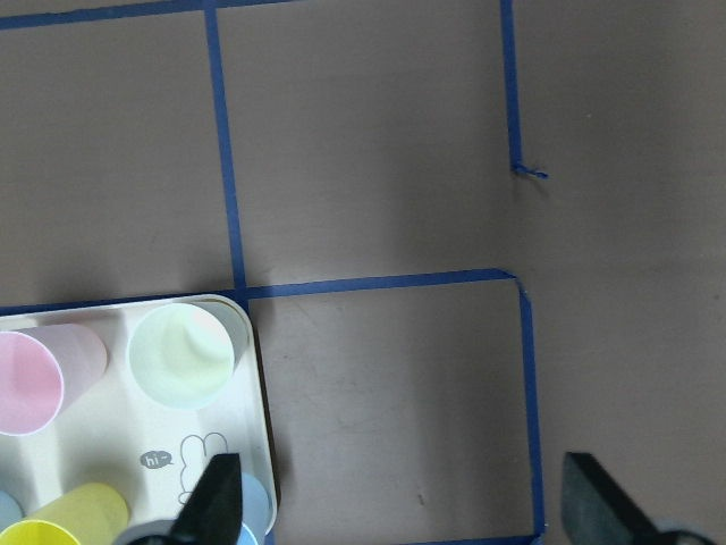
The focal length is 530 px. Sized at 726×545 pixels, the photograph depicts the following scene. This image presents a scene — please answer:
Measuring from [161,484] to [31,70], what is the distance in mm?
369

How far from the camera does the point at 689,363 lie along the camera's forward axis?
44.7cm

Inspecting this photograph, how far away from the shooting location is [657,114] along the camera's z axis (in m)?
0.428

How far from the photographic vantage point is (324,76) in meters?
0.431

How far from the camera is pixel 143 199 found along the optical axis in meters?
0.443

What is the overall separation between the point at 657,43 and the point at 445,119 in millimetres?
181

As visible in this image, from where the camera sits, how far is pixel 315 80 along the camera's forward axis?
16.97 inches

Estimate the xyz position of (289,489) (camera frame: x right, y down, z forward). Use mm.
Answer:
(-67, 190, 466)

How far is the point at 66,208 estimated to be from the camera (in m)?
0.445

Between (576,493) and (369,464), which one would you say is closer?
(576,493)

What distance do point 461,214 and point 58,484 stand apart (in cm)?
42.6

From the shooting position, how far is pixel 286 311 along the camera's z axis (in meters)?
0.450

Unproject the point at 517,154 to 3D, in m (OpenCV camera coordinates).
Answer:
(0.125, -0.099, 0.433)

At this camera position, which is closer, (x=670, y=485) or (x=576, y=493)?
(x=576, y=493)

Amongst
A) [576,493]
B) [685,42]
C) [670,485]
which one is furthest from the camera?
[670,485]

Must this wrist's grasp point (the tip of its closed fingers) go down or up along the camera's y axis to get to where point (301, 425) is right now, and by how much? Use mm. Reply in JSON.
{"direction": "down", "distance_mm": 74}

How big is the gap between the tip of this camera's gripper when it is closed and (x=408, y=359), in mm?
293

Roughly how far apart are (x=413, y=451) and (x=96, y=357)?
0.909 ft

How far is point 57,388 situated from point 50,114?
0.751ft

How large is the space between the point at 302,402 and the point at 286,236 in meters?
0.144

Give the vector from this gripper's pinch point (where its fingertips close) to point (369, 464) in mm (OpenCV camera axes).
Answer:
(-9, 109, 301)

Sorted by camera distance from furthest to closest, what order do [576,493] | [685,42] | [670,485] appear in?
[670,485]
[685,42]
[576,493]

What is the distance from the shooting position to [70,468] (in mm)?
464

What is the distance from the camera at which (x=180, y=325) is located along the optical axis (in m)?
0.452

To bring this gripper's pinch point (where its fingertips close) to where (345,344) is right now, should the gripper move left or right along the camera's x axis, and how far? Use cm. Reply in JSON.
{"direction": "left", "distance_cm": 3.0}

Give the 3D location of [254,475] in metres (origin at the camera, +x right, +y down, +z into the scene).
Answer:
(-0.098, 0.176, 0.462)

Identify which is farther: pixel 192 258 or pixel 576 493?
pixel 192 258
